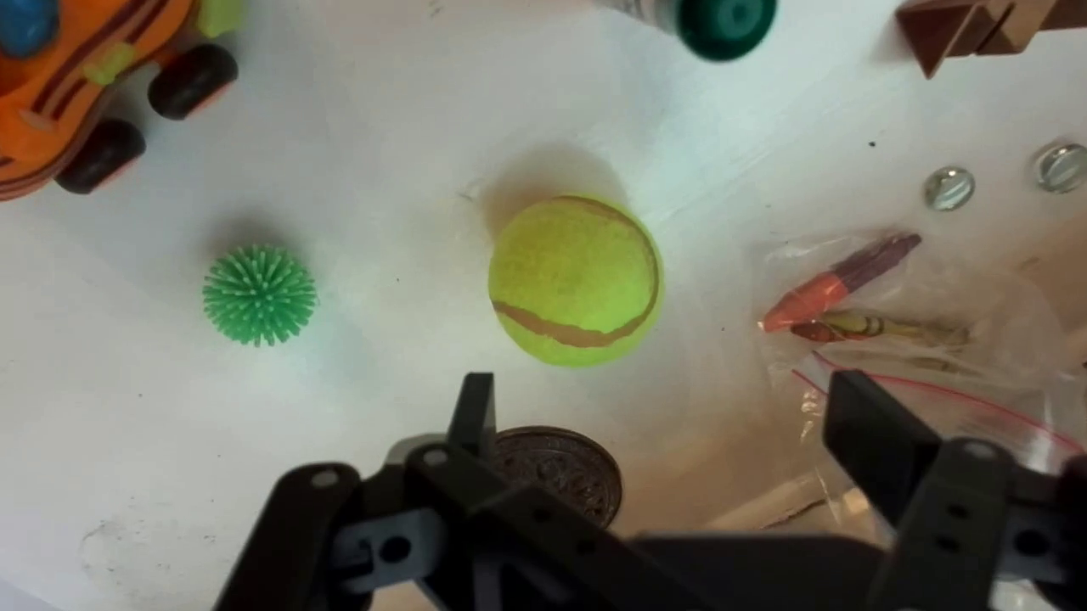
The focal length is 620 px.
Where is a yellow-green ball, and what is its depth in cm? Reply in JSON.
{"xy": [575, 285], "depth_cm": 19.3}
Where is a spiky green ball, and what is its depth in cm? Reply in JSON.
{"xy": [258, 289], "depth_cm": 22.2}
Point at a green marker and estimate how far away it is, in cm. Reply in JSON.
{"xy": [723, 26], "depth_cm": 10.2}
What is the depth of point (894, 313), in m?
0.28
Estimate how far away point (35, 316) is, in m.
0.25
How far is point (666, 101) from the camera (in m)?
0.22
